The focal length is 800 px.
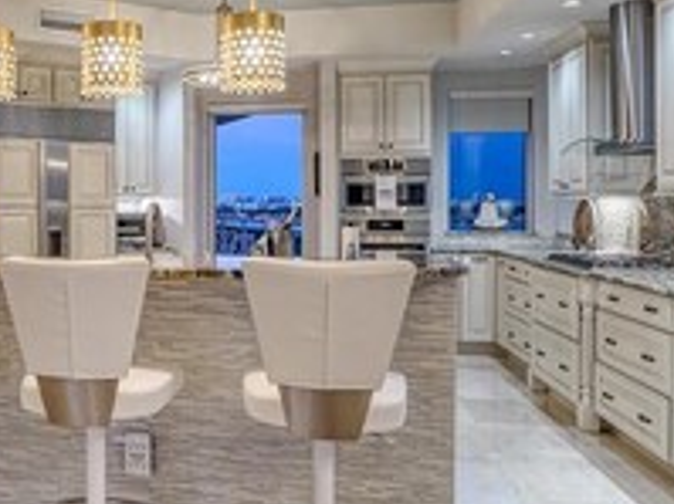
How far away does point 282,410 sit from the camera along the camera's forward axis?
2.37 metres

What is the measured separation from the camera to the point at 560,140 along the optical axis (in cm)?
713

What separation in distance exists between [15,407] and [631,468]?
3092 millimetres

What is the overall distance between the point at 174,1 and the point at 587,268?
3607 millimetres

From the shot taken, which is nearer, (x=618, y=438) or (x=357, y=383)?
(x=357, y=383)

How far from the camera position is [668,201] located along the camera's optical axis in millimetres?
5834

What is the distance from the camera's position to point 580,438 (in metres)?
5.09

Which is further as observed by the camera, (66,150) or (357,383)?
(66,150)

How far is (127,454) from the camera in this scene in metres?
2.97

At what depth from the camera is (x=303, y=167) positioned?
7.30 m

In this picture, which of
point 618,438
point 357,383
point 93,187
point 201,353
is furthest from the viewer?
point 93,187

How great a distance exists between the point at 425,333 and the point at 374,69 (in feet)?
14.8

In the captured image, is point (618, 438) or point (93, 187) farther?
point (93, 187)

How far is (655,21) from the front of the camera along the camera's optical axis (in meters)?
5.17

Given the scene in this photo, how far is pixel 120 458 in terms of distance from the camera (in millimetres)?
2988

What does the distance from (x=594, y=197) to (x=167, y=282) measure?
4.59 meters

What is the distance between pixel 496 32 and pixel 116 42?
3949mm

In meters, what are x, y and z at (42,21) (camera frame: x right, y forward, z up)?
(-2.21, 5.59, 1.73)

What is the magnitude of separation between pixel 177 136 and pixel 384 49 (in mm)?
1911

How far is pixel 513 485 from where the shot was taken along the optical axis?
4160mm

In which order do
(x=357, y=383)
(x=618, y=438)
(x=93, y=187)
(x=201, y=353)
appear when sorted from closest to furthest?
(x=357, y=383), (x=201, y=353), (x=618, y=438), (x=93, y=187)

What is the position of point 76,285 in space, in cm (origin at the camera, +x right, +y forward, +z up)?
(-74, 216, -10)

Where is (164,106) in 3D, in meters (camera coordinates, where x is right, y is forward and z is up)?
(-1.60, 7.09, 1.33)
